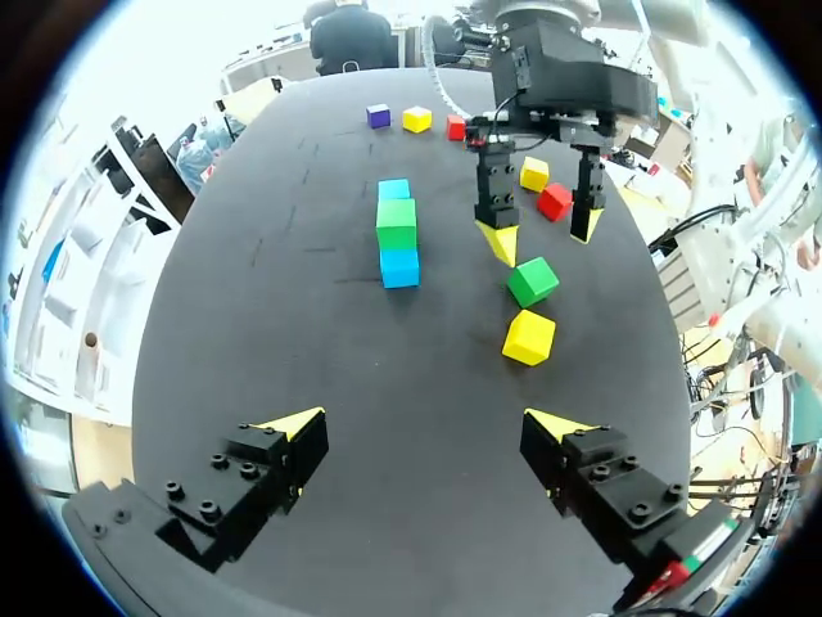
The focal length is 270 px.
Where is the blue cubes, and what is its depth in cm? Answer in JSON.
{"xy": [400, 269], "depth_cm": 21.3}
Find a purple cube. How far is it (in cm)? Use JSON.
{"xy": [379, 115], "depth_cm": 32.4}
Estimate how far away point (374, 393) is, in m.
0.201
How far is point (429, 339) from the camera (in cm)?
21.9
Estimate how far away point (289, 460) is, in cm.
6.9
